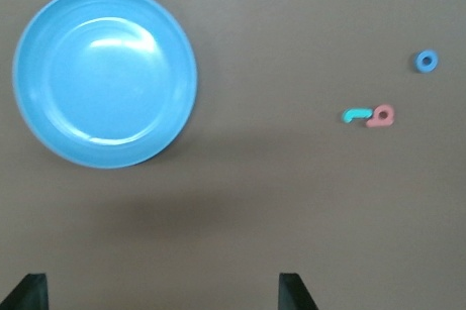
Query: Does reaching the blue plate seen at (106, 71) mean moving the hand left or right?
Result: Left for the blue plate.
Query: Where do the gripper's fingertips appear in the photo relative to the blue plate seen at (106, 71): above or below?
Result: The gripper's fingertips appear below the blue plate seen at (106, 71) in the photo.
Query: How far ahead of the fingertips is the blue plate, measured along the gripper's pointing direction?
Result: 289 mm.
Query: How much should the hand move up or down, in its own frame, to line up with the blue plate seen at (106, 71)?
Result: Move the gripper 108 mm up.
